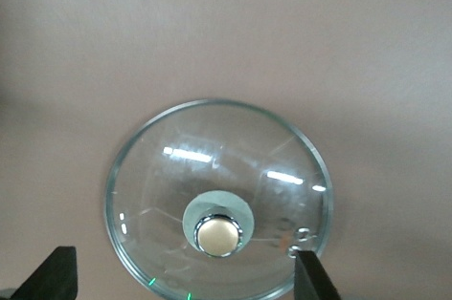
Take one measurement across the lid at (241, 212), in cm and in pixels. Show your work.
Real size ~ 24.4 cm
Edges: (109, 173), (326, 238)
Apparent size = sqrt((326 - 109)**2 + (238 - 173)**2) = 227 px
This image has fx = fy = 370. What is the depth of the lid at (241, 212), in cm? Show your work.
Depth = focal length * real size / apparent size = 370 * 24.4 / 227 = 39.8 cm
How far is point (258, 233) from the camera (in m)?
0.40
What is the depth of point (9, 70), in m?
0.38
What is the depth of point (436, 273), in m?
0.41
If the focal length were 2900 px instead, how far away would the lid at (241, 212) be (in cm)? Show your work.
Depth = focal length * real size / apparent size = 2900 * 24.4 / 227 = 311.7 cm
